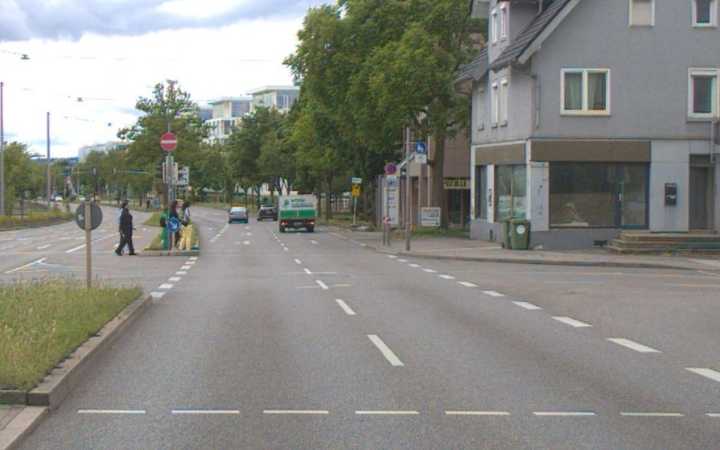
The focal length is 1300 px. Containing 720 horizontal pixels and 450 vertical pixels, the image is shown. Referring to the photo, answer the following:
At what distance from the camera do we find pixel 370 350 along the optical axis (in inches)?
557

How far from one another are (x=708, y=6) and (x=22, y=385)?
38695mm

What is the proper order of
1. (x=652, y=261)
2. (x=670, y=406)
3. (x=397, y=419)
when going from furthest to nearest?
1. (x=652, y=261)
2. (x=670, y=406)
3. (x=397, y=419)

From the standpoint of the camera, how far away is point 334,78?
61.5 m

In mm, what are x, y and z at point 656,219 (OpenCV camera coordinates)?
(10001, -192, 44623)

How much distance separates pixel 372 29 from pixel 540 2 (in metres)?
14.8

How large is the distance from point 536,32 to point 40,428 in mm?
36385

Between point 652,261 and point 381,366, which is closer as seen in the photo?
point 381,366

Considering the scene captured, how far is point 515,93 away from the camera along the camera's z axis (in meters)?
47.0

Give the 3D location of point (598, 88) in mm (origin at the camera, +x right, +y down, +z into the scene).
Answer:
(8110, -4444, 44627)

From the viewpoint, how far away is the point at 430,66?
5823cm

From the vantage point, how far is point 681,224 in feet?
147

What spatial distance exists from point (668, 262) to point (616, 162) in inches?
304

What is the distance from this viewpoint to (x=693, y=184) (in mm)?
45265

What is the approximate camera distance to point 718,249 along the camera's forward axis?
4300 centimetres

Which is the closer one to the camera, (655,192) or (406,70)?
(655,192)

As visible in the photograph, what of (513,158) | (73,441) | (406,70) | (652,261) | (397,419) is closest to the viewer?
(73,441)

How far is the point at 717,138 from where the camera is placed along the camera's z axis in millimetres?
44698

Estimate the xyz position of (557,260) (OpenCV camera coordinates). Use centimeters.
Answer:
(563, 96, 3758)

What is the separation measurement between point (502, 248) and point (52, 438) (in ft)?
120

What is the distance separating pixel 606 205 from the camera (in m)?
44.6

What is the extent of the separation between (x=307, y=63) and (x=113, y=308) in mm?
47383
